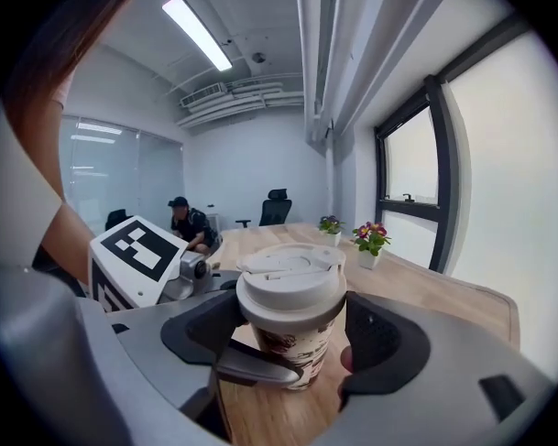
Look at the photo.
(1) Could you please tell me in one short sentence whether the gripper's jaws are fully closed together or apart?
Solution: The gripper's jaws are apart, with one on either side of a cup.
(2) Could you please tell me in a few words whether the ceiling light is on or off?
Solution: Switched on
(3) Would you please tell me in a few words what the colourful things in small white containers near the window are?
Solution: Potted flowers
(4) Which object lies further away from the lens, the lid at (291, 281) or pixel (249, 223)?
Solution: Pixel (249, 223)
